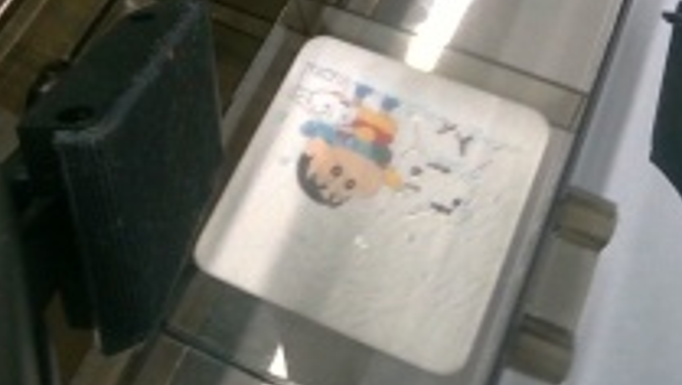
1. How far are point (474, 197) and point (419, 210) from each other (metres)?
0.011 metres
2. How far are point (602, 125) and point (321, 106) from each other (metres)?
0.085 metres
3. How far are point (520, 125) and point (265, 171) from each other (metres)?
0.053 metres
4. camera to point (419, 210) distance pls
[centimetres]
14.1 centimetres
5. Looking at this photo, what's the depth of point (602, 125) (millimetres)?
189 millimetres
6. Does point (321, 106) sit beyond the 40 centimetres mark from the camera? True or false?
False
